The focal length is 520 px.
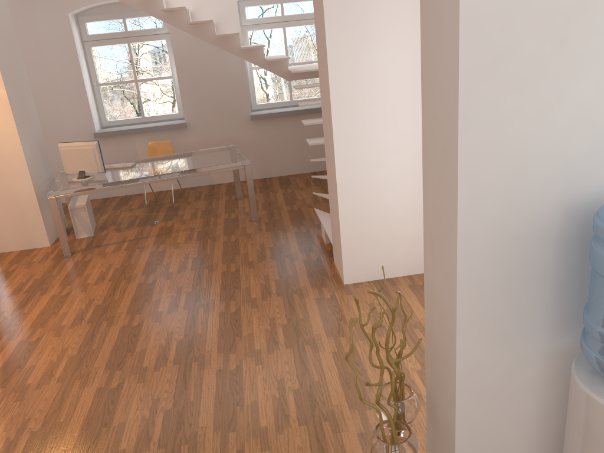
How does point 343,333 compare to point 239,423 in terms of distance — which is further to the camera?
point 343,333

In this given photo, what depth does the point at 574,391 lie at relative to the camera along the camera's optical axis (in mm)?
1829

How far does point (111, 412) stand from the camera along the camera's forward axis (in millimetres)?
3259

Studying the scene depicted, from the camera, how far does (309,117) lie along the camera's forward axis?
315 inches

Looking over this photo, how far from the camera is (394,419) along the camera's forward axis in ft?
6.98

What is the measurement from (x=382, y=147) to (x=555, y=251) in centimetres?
245

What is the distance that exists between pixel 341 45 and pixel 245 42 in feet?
14.2

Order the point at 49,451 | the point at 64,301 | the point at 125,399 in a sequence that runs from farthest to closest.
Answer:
the point at 64,301 > the point at 125,399 > the point at 49,451

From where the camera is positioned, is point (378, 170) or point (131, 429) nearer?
point (131, 429)

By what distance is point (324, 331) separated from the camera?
390 cm

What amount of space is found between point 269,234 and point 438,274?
3.95 meters

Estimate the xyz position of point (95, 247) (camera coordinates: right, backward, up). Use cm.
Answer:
(-238, -604, -24)

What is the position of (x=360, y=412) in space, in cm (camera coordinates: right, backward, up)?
(34, -305, -108)

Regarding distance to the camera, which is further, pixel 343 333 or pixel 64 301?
pixel 64 301

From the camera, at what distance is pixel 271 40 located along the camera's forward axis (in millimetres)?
9528

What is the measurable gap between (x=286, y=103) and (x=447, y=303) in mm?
6644

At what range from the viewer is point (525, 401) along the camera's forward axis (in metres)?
2.09

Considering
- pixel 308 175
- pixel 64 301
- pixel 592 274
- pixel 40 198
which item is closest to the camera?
pixel 592 274

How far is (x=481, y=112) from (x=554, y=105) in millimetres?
244

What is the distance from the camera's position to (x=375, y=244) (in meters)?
4.48

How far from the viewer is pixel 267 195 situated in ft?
24.0

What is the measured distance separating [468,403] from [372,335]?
0.47 m

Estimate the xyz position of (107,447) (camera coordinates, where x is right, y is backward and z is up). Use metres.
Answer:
(-1.11, -2.98, -1.26)
